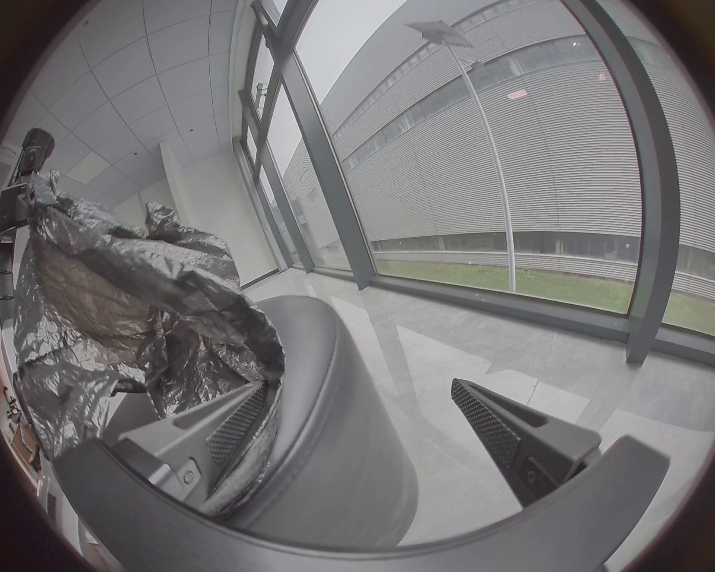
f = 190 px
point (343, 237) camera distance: 47.1 inches.
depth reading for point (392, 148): 29.7 inches.
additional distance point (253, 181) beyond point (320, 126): 82.9 inches.
